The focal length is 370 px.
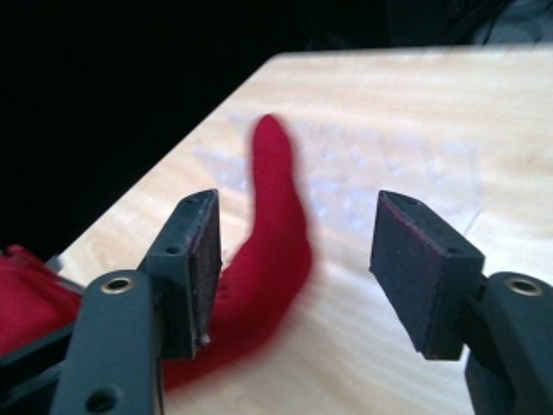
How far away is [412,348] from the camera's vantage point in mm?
255

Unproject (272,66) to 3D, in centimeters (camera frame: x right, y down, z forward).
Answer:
(-0.8, -25.8, 68.1)

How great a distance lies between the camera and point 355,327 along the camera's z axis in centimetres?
28.2

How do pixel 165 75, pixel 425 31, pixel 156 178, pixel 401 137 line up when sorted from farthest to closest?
pixel 425 31
pixel 165 75
pixel 156 178
pixel 401 137

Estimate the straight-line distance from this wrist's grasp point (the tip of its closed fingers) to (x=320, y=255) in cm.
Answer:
23.7

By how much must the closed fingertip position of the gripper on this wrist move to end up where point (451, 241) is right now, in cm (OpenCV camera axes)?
(3.2, 0.4, -3.1)

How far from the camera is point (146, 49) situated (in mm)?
1022

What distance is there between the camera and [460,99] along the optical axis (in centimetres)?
40.5

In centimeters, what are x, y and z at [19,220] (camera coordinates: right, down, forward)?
(-67.8, 3.4, 95.4)

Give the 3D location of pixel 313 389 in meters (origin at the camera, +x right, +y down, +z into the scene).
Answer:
(0.026, 0.129, 0.264)

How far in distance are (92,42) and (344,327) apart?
980 millimetres

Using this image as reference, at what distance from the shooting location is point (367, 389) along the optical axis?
25.0cm

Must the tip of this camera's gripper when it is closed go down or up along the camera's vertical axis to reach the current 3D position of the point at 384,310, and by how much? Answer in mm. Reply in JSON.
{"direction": "down", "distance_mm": 73}

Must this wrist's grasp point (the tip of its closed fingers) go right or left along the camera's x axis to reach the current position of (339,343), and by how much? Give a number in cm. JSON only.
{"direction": "right", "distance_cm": 4.2}

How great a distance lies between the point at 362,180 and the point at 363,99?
0.154 metres

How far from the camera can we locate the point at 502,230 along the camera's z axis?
0.286m

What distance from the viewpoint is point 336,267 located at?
1.069 ft

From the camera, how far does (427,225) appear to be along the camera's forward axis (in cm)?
8.7

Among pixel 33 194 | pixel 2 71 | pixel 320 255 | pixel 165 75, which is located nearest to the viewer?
pixel 320 255

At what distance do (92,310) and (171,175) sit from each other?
52.0 cm

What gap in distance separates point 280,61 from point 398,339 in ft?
1.821

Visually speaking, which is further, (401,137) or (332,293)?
(401,137)

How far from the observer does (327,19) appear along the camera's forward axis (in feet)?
4.160

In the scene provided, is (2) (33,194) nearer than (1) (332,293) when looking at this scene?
No

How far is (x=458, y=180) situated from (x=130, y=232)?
0.404 m

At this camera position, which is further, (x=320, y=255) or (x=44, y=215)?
(x=44, y=215)

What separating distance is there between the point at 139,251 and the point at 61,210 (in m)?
0.692
